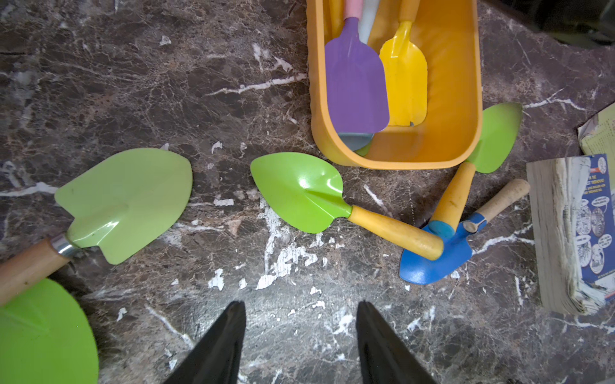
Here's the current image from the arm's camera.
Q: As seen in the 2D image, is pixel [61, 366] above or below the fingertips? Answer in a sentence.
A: Pixel [61, 366] appears below the fingertips in the 2D image.
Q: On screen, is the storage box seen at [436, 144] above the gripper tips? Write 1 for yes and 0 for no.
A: 1.
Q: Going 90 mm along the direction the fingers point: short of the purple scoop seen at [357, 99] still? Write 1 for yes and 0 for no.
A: 1
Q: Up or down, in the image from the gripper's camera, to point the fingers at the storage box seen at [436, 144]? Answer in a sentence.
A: To line up on the storage box, the camera view shows the gripper should go up.
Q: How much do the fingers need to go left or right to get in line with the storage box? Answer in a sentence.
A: Laterally, the storage box lies away from the gripper tips by 143 mm right.
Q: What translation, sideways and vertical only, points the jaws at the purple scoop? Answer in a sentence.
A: Along its own axes, the gripper should go toward the purple scoop by 53 mm right and 70 mm up.
